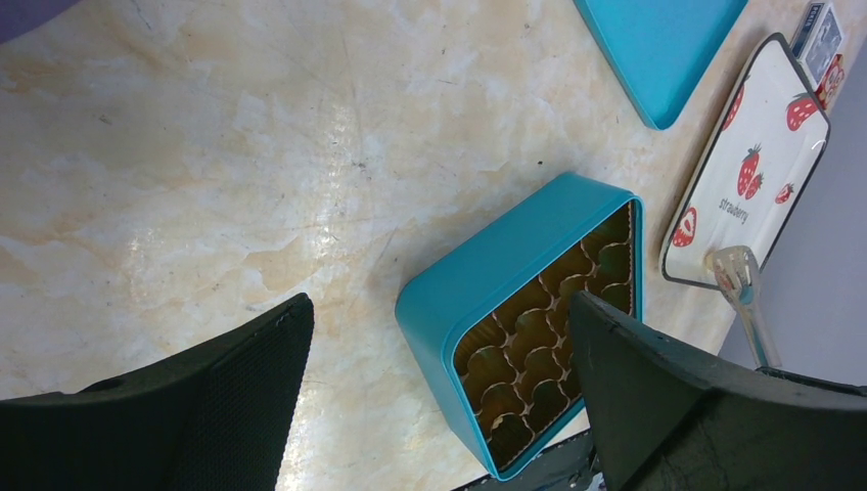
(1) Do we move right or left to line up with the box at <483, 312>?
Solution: right
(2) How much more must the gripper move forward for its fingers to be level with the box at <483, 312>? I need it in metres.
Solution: 0.053
